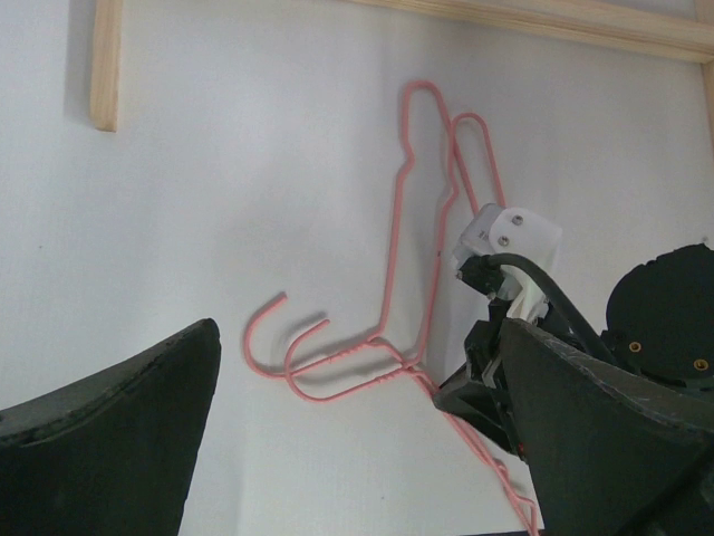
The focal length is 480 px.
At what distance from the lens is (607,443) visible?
0.274ft

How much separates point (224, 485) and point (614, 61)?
0.532 metres

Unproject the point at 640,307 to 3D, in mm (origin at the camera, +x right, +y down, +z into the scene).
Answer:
(115, 16, 190)

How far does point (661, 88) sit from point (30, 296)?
0.605 metres

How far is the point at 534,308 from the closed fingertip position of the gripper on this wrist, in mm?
131

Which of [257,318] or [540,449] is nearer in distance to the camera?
[540,449]

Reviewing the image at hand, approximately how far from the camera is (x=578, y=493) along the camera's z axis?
9.5cm

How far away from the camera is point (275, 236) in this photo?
0.367m

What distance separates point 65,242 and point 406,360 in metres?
0.261

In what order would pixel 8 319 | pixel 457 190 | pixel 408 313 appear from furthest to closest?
pixel 457 190 > pixel 408 313 > pixel 8 319

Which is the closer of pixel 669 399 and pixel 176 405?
pixel 669 399

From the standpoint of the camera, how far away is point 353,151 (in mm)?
394

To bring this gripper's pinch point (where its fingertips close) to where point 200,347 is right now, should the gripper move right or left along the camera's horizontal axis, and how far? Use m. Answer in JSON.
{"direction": "left", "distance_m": 0.044}

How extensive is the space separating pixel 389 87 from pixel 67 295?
29.6 centimetres

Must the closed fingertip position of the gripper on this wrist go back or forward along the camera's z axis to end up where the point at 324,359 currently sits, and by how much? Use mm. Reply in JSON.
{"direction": "forward", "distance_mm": 215}

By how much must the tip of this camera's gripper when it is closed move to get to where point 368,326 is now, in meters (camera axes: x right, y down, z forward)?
(0.008, 0.028, 0.228)

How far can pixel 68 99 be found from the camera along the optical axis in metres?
0.340

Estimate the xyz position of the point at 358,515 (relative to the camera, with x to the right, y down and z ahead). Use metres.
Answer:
(0.001, 0.184, 0.355)

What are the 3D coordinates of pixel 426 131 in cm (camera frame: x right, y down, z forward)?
(6.1, -11.9, 41.5)

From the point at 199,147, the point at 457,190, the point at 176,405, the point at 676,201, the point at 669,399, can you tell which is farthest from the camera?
the point at 676,201

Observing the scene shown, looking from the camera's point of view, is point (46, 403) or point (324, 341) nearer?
point (46, 403)

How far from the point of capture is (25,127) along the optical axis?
330mm

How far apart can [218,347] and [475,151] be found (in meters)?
0.341

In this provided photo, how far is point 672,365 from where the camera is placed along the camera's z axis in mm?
176

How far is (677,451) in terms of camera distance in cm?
6.5

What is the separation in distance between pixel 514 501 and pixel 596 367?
34.5 cm

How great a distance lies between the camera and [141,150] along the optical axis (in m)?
0.349
